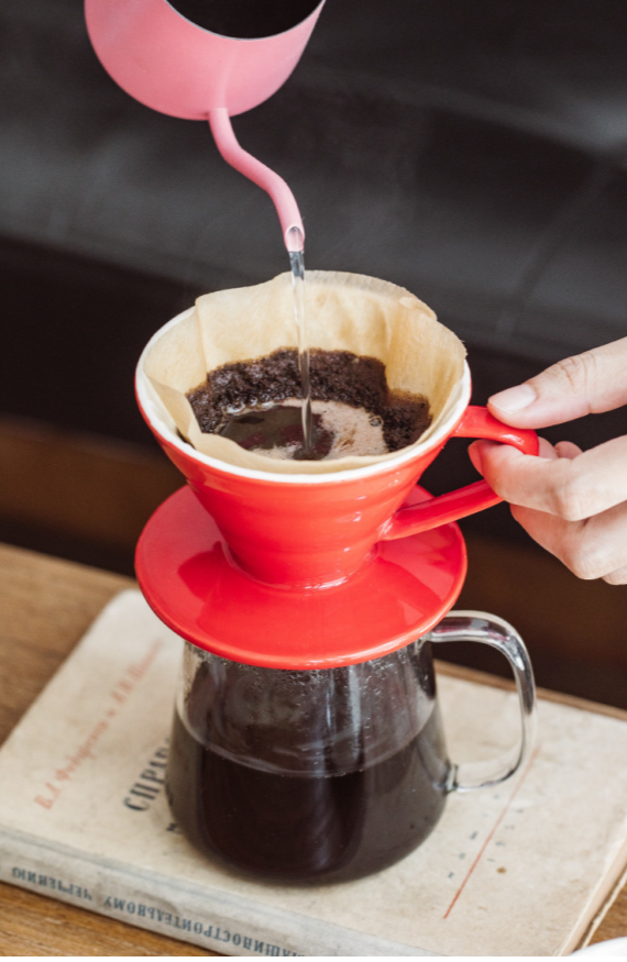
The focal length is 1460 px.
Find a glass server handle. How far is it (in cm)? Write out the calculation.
Location: (524, 686)
Opposite edges: (482, 611), (502, 781)
Apparent size = √((502 − 482)² + (781 − 611)²) = 171 px
Actual size ≈ 6.3 cm
Depth = focal length × actual size ÷ apparent size = 1460 × 6.3 ÷ 171 = 53.8 cm
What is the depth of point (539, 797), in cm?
58.1
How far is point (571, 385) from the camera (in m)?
0.52
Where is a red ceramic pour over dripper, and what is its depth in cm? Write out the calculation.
Location: (308, 550)
Opposite edges: (136, 570), (536, 451)
Apparent size = √((536 − 136)² + (570 − 451)²) = 417 px
Actual size ≈ 14.1 cm
Depth = focal length × actual size ÷ apparent size = 1460 × 14.1 ÷ 417 = 49.4 cm
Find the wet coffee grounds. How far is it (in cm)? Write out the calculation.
Location: (326, 386)
Opposite edges: (194, 388), (427, 401)
Apparent size = √((427 − 194)² + (401 − 388)²) = 233 px
Actual size ≈ 8.3 cm
Depth = focal length × actual size ÷ apparent size = 1460 × 8.3 ÷ 233 = 52.0 cm
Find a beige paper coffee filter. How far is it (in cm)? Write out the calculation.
Location: (327, 330)
Opposite edges: (144, 365), (459, 339)
Apparent size = √((459 − 144)² + (365 − 339)²) = 316 px
Actual size ≈ 11.0 cm
Depth = focal length × actual size ÷ apparent size = 1460 × 11.0 ÷ 316 = 50.8 cm
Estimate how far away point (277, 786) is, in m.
0.51
